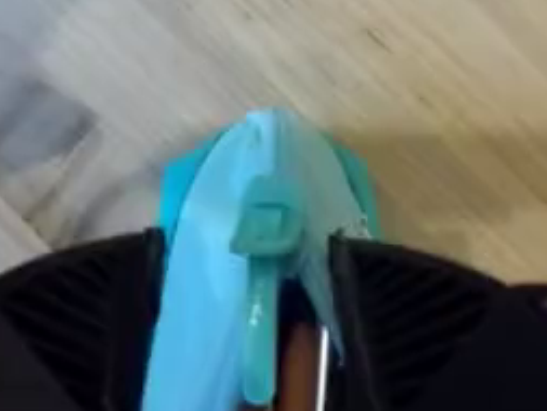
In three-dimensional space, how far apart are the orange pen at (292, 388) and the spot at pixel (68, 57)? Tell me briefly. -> 150 mm or so.
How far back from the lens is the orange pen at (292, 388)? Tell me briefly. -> It's roughly 259 mm from the lens.
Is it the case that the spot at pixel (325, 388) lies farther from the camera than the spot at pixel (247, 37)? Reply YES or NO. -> NO
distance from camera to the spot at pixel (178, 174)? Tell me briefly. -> Close to 283 mm.
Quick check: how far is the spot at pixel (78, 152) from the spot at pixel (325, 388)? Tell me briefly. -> I'd say 128 mm.
